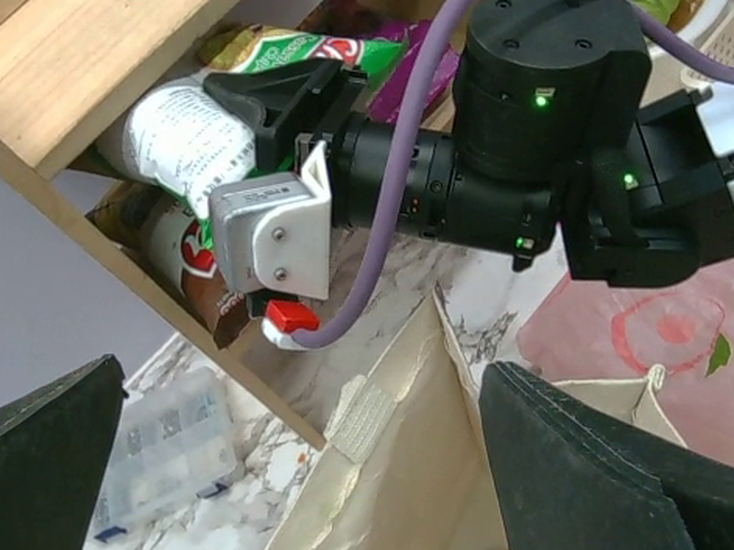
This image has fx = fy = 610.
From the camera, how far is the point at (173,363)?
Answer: 76.5 centimetres
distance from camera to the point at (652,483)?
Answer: 7.8 centimetres
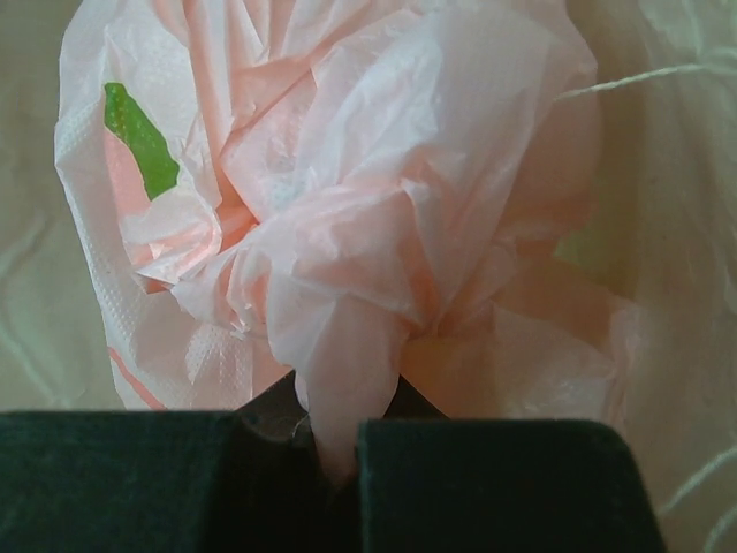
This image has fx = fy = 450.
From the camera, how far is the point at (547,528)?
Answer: 3.0 centimetres
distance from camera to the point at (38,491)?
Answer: 3.0 centimetres
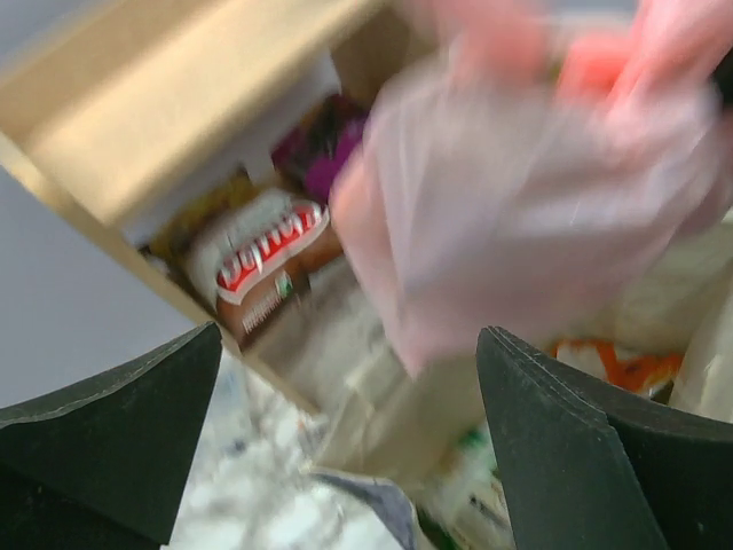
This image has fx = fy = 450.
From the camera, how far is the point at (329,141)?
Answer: 52.7 centimetres
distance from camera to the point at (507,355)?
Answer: 11.8 centimetres
